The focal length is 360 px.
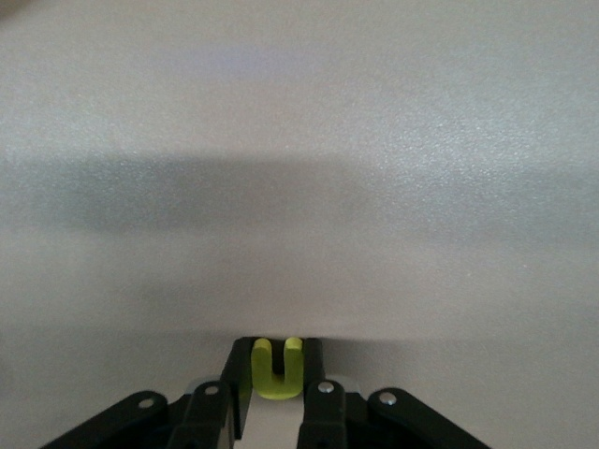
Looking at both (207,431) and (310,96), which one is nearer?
(207,431)

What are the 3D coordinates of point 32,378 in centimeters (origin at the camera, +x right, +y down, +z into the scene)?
(-12.0, 6.8, 16.0)

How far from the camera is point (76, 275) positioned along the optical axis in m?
0.15

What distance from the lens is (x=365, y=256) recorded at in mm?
149

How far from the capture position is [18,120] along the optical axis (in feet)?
0.48

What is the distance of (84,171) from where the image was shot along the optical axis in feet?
0.48

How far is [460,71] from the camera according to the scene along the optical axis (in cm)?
13.8

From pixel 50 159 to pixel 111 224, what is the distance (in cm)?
3.6

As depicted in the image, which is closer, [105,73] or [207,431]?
[207,431]

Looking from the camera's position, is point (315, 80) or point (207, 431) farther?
point (315, 80)

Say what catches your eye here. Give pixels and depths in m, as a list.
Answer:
- yellow-green letter [278,388]: 0.149 m

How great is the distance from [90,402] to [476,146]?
19.9 cm

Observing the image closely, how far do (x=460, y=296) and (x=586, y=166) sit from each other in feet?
0.23

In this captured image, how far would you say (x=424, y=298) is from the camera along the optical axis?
151 millimetres

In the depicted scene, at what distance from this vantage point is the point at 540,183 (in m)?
0.14

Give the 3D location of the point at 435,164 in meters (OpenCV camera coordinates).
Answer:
(0.053, -0.025, 0.143)

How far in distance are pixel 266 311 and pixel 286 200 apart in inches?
1.87

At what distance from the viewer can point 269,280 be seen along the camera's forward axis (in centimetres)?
15.1
